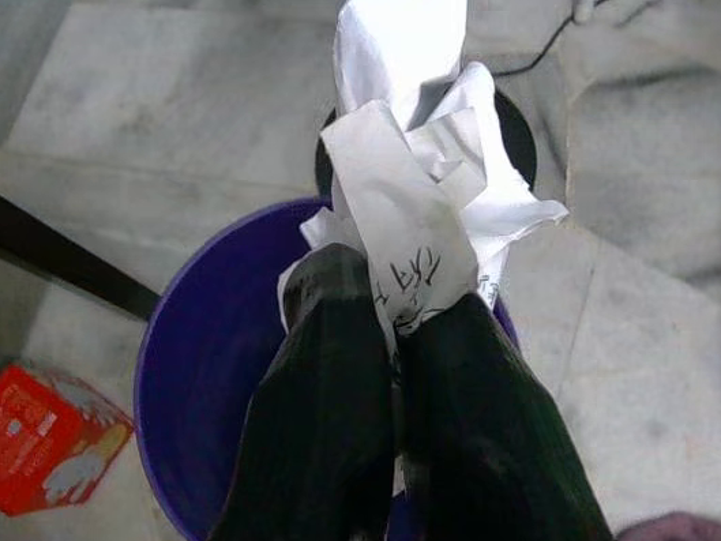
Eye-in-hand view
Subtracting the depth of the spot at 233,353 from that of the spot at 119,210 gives 25.5 cm.
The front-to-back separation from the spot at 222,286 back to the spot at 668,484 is 17.9 cm.
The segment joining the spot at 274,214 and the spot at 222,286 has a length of 7.6 cm.
